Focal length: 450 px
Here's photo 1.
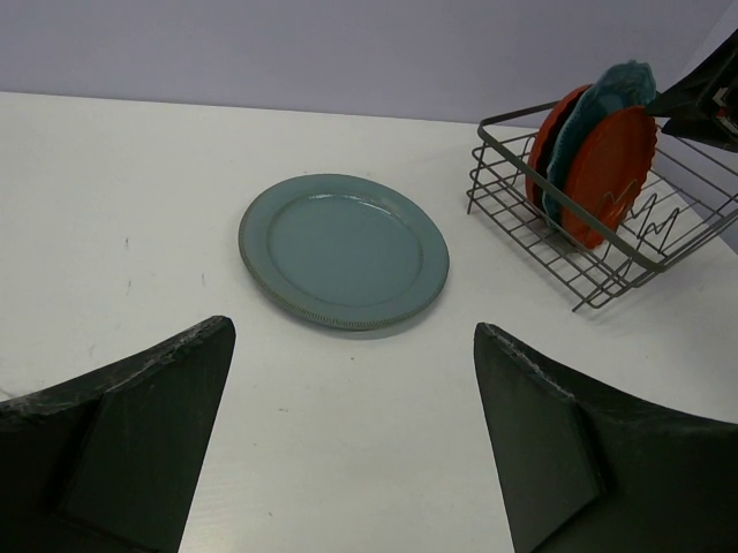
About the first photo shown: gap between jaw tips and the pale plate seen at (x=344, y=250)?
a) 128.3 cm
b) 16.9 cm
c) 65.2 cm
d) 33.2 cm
d
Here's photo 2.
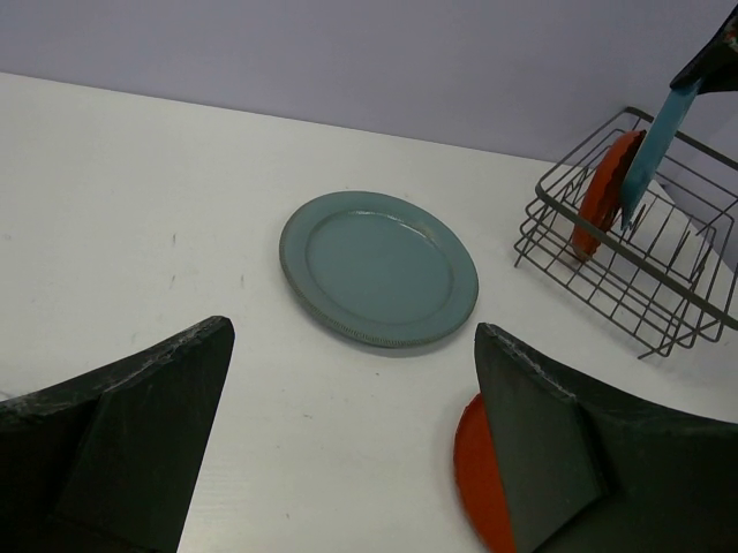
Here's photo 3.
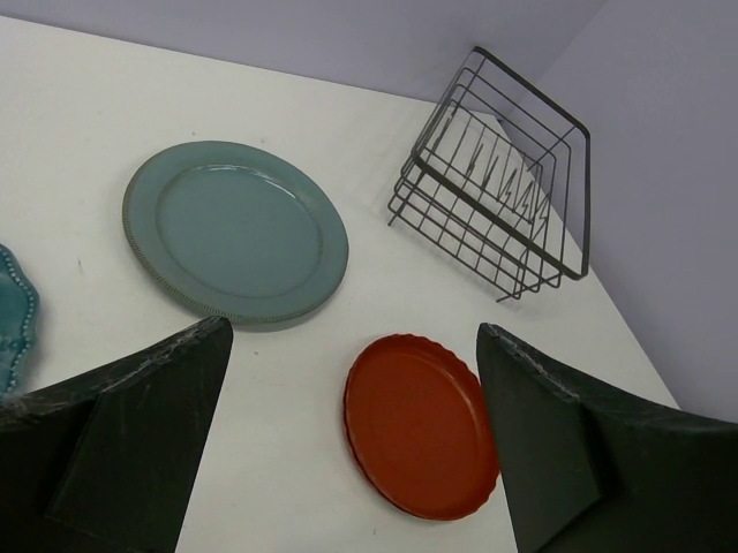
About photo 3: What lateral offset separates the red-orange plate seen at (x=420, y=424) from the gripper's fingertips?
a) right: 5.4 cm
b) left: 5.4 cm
a
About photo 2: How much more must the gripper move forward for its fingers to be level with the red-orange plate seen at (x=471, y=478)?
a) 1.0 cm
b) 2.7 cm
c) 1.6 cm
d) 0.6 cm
b
